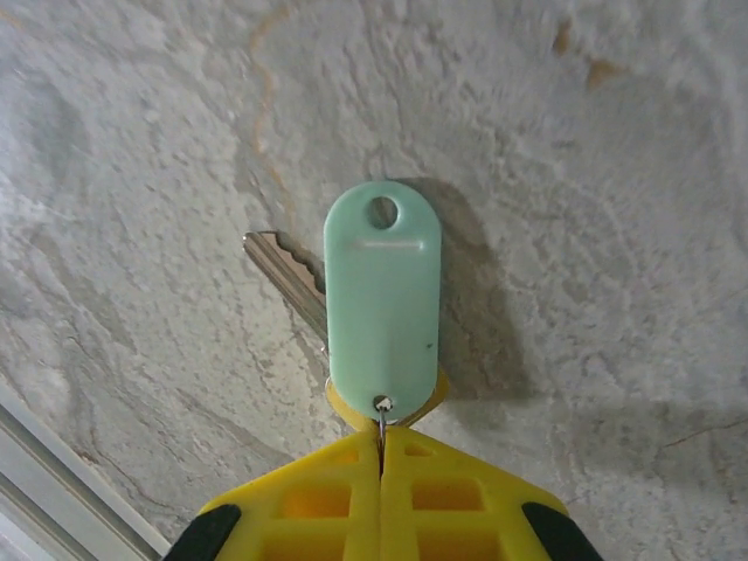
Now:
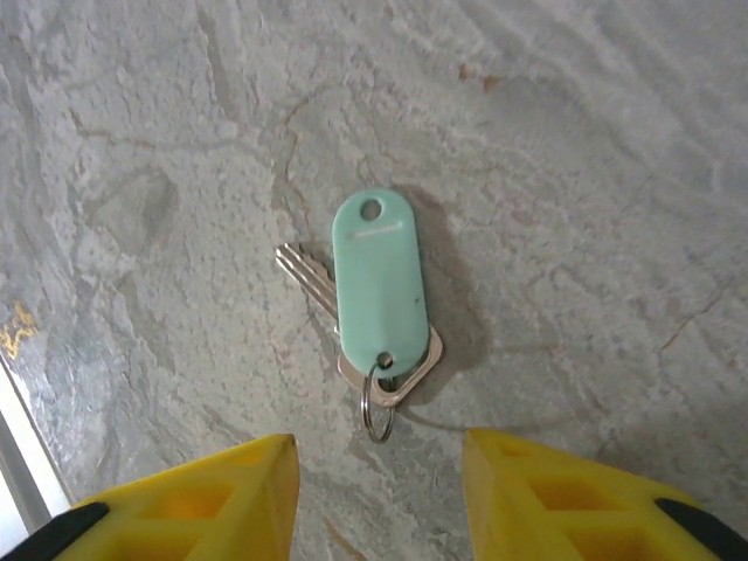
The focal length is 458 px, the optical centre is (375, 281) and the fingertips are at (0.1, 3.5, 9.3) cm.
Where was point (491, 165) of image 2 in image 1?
[558, 211]
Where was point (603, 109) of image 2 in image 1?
[744, 174]
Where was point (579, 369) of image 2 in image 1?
[577, 444]
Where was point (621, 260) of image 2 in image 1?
[667, 363]
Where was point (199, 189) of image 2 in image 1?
[117, 128]
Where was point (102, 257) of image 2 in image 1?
out of view
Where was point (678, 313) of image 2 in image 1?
[697, 423]
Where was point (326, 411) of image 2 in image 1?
[314, 422]
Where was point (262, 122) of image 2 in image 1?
[207, 32]
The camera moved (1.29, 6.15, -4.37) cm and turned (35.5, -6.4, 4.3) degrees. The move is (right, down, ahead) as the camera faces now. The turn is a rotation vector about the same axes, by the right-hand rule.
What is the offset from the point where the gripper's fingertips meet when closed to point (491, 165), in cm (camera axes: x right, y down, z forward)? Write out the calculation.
Match in image 1: (558, 211)
Lens distortion: small
Without the rotation = (558, 211) rotated by (-35.5, 6.4, -4.3) degrees = (649, 498)
Shift in y = 498 - 165 = 333 px
Pixels from centre = 498 - 281 = 217 px
Depth = (focal length * move down - pixels from centre * move ahead) / shift = (458 * 6.15 - 217 * (-4.37)) / 333 = (2816.7 - (-948.29)) / 333 = 3764.99 / 333 = 11.3 cm
Right of the camera = (x - centre x) * depth / focal length = (491 - 375) * 11.3 / 458 = 2.9 cm
Down from the camera = (y - centre y) * depth / focal length = (165 - 281) * 11.3 / 458 = -2.9 cm
Offset = (right, down, depth) - fingertips = (2.9, -2.9, 11.3) - (0.1, 3.5, 9.3) = (2.8, -6.4, 2.0) cm
Between the fingers? no
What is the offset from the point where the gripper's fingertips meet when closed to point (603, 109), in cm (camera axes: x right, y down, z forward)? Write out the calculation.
Match in image 1: (744, 174)
Lens distortion: small
Without the rotation = (744, 174) rotated by (-35.5, 6.4, -4.3) degrees = (853, 438)
Shift in y = 438 - 109 = 329 px
Pixels from centre = 438 - 281 = 157 px
Depth = (focal length * move down - pixels from centre * move ahead) / shift = (458 * 6.15 - 157 * (-4.37)) / 329 = (2816.7 - (-686.09)) / 329 = 3502.79 / 329 = 10.6 cm
Right of the camera = (x - centre x) * depth / focal length = (603 - 375) * 10.6 / 458 = 5.3 cm
Down from the camera = (y - centre y) * depth / focal length = (109 - 281) * 10.6 / 458 = -4.0 cm
Offset = (right, down, depth) - fingertips = (5.3, -4.0, 10.6) - (0.1, 3.5, 9.3) = (5.2, -7.5, 1.3) cm
Between the fingers? no
